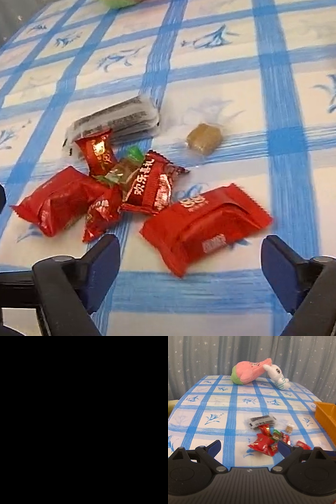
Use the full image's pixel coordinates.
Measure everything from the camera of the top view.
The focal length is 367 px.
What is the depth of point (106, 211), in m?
0.23
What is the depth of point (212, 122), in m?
0.29
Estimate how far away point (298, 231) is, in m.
0.20
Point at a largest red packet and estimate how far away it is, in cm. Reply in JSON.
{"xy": [206, 233], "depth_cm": 19.7}
